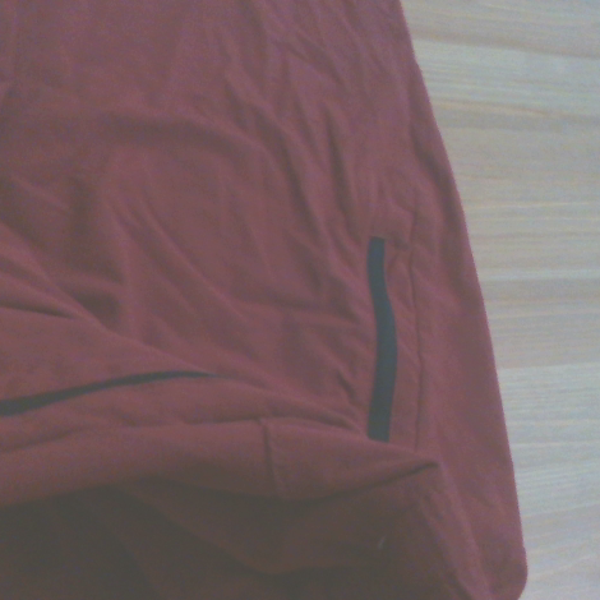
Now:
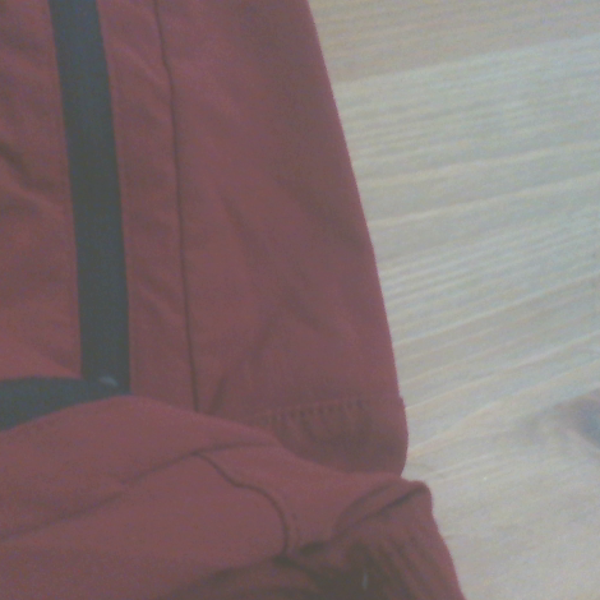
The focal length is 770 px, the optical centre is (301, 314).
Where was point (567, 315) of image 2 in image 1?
out of view
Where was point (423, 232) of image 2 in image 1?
[556, 454]
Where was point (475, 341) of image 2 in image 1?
[583, 518]
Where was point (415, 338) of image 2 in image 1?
[551, 511]
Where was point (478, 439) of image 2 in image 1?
[583, 573]
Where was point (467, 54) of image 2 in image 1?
[581, 360]
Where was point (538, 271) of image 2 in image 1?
out of view
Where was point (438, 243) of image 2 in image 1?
[564, 461]
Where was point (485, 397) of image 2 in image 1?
[588, 551]
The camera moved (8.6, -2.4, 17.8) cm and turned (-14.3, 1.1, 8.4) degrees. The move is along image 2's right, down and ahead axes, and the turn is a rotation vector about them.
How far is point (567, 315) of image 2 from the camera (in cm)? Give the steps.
In image 1: out of view, so can't triangulate
Depth ≈ 20.9 cm
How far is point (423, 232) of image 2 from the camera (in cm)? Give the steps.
In image 1: (556, 454)
Lens distortion: small
Without the rotation = (556, 454) rotated by (14.3, -1.1, -8.4) degrees = (541, 224)
Parallax in x = 541 - 423 = 118 px
Pixels from centre = 541 - 301 = 240 px
Depth = (focal length * move right - pixels from centre * move ahead) / parallax = (770 * 8.6 - 240 * 17.8) / 118 = (6622 - 4272) / 118 = 2350 / 118 = 19.9 cm
